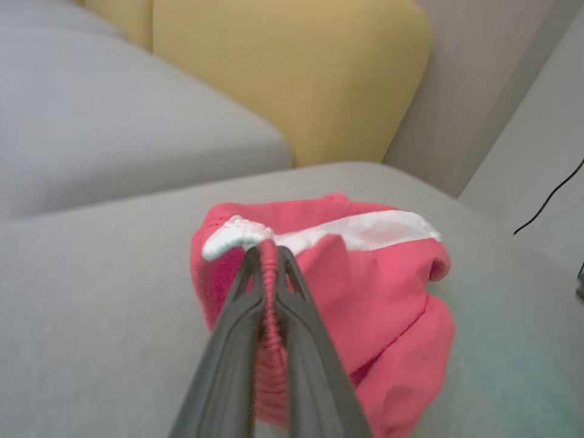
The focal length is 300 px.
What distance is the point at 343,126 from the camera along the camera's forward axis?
740 millimetres

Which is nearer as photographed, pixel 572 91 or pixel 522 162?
pixel 572 91

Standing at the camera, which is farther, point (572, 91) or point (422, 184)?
point (572, 91)

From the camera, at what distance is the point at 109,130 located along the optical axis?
490 millimetres

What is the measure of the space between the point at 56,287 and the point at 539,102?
122.6 centimetres

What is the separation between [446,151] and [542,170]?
355 mm

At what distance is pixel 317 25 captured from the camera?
0.70m

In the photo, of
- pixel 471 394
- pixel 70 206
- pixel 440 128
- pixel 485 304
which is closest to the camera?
pixel 471 394

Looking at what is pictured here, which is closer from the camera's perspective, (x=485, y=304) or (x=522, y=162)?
(x=485, y=304)

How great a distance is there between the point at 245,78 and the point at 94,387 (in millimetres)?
901

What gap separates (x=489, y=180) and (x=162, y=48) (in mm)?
1388

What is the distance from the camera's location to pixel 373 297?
8.75 inches

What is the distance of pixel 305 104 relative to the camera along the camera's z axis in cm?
75.7

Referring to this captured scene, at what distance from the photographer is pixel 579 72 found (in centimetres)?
85.6

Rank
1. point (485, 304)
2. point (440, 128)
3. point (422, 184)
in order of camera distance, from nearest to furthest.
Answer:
point (485, 304)
point (422, 184)
point (440, 128)

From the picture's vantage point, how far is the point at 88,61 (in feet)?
2.43

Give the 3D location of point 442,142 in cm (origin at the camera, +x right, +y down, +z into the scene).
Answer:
(41.3, -21.1, 85.5)

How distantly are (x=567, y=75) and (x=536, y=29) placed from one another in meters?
0.31

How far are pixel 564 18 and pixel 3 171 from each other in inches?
49.94

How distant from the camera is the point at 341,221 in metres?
0.28

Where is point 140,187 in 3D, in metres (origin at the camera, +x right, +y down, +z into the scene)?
(-0.255, -0.053, 0.481)

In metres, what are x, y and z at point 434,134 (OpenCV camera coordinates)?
(0.394, -0.236, 0.865)

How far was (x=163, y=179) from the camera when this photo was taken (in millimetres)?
511
